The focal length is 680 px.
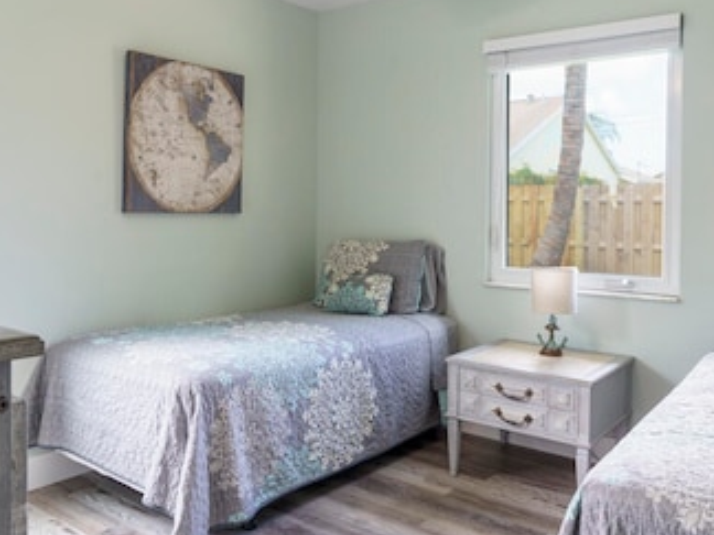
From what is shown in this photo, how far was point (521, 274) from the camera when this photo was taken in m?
3.60

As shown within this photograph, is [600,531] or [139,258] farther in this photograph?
[139,258]

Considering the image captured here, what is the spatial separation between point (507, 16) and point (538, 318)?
1.55 meters

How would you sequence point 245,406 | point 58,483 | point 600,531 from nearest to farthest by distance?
1. point 600,531
2. point 245,406
3. point 58,483

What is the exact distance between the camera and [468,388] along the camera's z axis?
10.4 ft

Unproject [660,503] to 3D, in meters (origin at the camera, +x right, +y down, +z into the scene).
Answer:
(0.61, 0.48, 1.51)

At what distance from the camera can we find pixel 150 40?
125 inches

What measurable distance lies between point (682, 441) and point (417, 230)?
2239 mm

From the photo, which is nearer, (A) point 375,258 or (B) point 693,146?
(B) point 693,146

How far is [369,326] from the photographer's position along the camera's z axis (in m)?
3.33

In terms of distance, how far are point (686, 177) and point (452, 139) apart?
114 centimetres

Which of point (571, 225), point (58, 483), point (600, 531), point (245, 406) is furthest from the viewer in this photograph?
point (571, 225)

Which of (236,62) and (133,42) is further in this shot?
(236,62)

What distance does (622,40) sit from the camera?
3.23 meters

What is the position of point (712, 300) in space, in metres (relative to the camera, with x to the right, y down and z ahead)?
(1.53, 0.13, 3.13)

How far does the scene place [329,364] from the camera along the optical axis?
287 cm

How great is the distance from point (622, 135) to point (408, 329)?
137cm

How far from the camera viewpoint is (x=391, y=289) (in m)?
3.67

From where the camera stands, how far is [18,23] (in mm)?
2645

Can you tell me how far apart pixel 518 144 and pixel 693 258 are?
0.98m

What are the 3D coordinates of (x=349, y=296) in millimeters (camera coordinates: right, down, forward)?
(-51, 145, 3695)

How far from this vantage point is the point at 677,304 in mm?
3206

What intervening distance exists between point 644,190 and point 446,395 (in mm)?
1375
